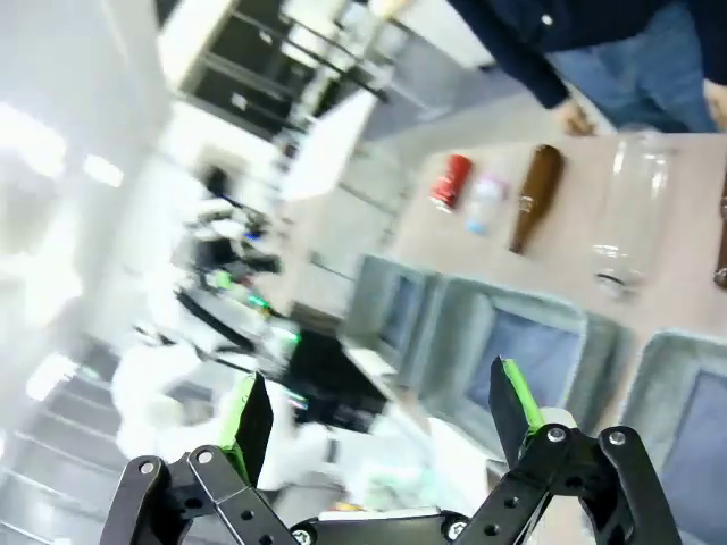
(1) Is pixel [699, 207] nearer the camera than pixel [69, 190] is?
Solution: Yes.
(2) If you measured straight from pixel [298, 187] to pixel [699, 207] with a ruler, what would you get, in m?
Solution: 2.317 m.
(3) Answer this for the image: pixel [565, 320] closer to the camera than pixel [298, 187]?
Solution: Yes.
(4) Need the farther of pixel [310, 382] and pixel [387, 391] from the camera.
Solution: Pixel [310, 382].
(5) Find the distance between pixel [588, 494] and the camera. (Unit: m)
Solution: 0.094 m.
